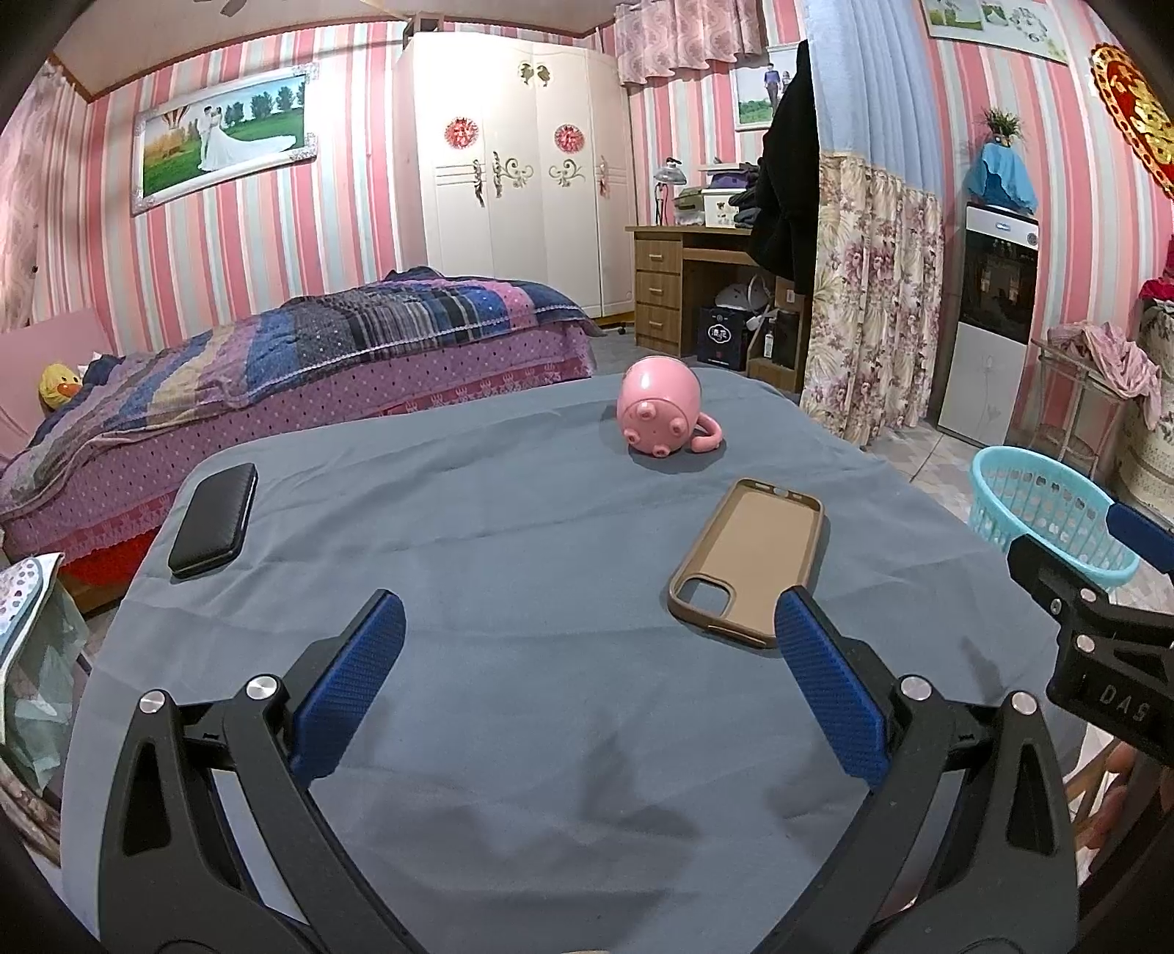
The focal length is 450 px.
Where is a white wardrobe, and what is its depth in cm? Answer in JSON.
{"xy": [511, 137], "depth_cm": 223.1}
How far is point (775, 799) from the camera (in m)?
0.14
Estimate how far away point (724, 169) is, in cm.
204.0
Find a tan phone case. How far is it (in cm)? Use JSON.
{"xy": [756, 548], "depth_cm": 28.6}
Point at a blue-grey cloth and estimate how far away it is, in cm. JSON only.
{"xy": [564, 770], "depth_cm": 16.6}
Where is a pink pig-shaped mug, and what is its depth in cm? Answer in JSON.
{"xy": [658, 409], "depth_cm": 37.9}
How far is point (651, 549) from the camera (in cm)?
29.5
